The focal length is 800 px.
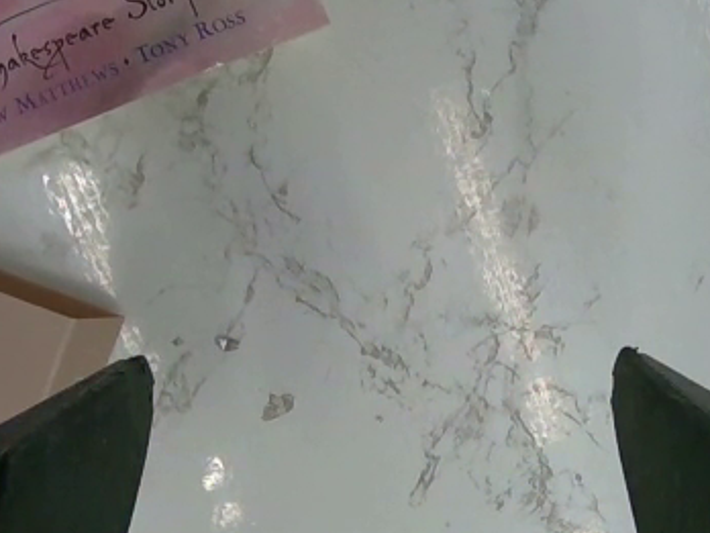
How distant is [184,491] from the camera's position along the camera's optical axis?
0.245 m

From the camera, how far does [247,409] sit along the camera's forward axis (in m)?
0.242

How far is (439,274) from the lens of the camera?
0.797 feet

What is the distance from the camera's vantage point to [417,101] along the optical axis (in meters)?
0.231

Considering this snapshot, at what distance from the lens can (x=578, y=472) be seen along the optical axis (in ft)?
0.870

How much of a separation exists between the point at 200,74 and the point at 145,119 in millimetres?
19

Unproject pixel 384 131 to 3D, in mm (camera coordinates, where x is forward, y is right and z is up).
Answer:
(231, 9, 39)

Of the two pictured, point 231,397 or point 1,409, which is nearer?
point 1,409

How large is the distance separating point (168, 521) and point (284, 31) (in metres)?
0.149

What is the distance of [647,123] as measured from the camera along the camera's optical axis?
243 mm

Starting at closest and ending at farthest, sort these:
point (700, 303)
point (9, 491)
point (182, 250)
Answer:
point (9, 491), point (182, 250), point (700, 303)

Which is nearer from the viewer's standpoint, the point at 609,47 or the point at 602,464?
the point at 609,47

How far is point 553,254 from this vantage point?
247 millimetres

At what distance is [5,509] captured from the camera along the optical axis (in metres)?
0.094

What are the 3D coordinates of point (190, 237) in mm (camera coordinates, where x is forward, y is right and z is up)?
(229, -46, 8)

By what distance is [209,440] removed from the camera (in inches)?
9.55

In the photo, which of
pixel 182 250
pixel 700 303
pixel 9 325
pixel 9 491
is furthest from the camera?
pixel 700 303

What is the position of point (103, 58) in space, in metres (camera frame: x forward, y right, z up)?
(0.202, -0.063, 0.052)

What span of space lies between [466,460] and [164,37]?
0.513 ft

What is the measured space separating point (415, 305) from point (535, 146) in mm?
60

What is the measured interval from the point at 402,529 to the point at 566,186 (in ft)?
0.399

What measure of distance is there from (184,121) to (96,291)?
54 millimetres
